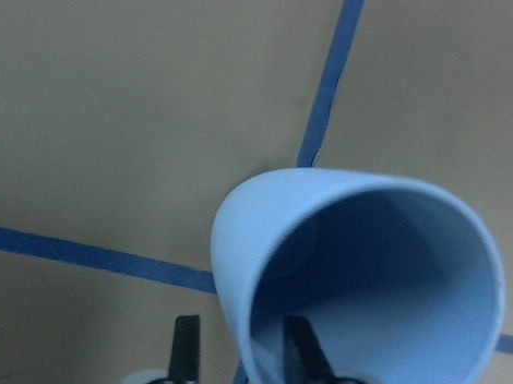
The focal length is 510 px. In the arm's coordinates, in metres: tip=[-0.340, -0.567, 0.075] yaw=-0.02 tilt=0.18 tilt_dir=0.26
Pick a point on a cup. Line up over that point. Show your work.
Cup: pixel (389, 264)
Going straight down, the gripper lands at: (240, 349)
Gap right in the picture ≈ 0.070 m
Gap up in the picture ≈ 0.014 m
Picture right, in the arm's axes = (cos(yaw), sin(yaw)) = (cos(-0.02), sin(-0.02)) = (1.000, -0.020)
Picture up, in the arm's axes = (-sin(yaw), cos(yaw)) = (0.020, 1.000)
Move = gap right · picture right + gap up · picture up = 0.070 · (1.000, -0.020) + 0.014 · (0.020, 1.000) = (0.070, 0.013) m
Goal = tip + move = (-0.340, -0.567) + (0.070, 0.013) = (-0.270, -0.554) m
Length of the move = √(0.070² + 0.013²) = 0.071 m
Already lined up (within 0.02 m)? 0.071 ≥ 0.02, so no
